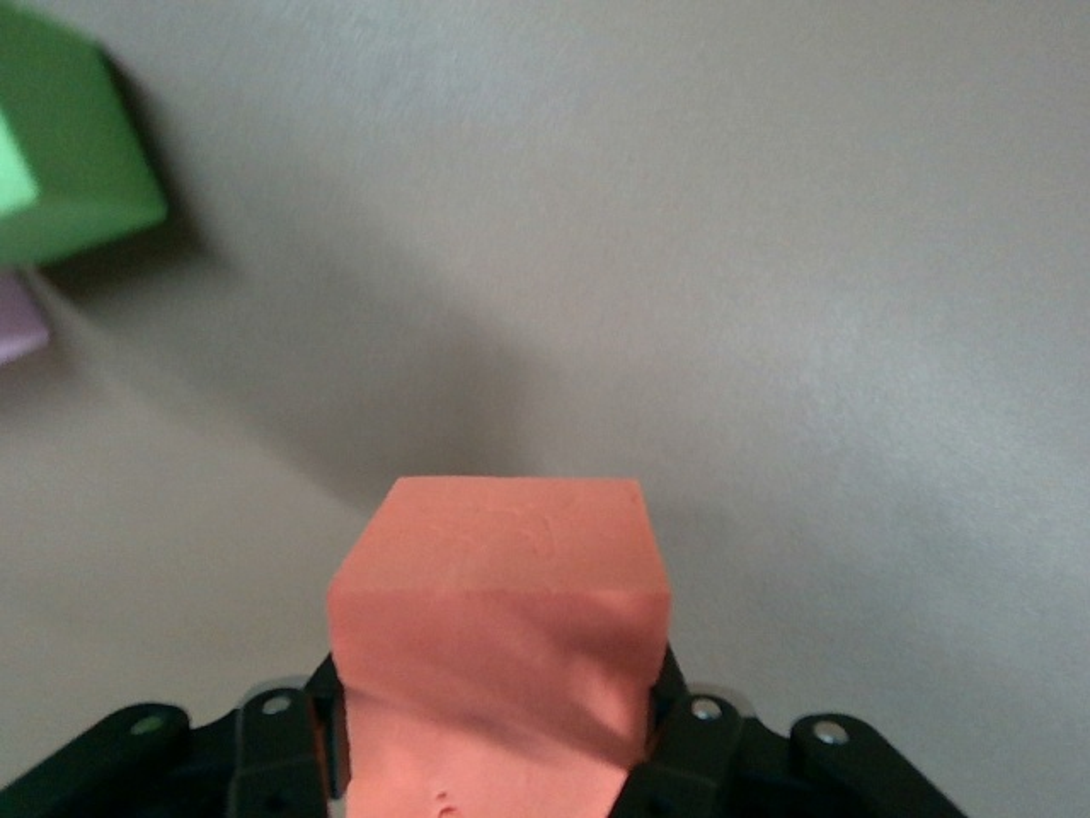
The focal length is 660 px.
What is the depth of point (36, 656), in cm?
28.3
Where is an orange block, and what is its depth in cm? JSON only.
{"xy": [501, 604], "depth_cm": 11.5}
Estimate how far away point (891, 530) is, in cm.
24.6
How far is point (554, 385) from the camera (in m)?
0.239
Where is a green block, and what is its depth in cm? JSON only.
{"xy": [77, 183], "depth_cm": 19.0}
